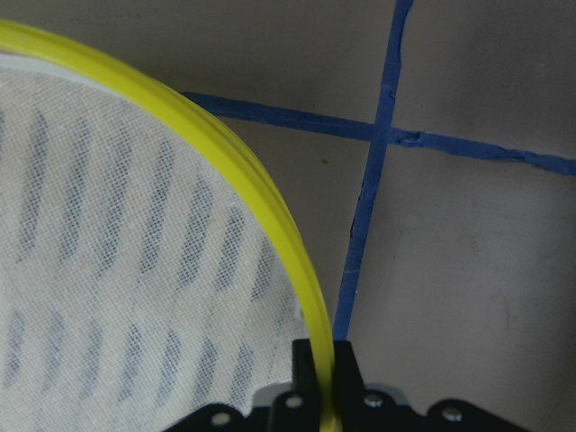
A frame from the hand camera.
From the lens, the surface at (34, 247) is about 14.7 centimetres away.
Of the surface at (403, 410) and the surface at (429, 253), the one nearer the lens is the surface at (403, 410).
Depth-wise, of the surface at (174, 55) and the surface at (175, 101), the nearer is the surface at (175, 101).
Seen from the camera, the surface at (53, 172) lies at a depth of 14.1 centimetres.
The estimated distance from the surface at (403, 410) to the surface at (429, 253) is 16.1 centimetres.
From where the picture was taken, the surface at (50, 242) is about 14.7 centimetres away.
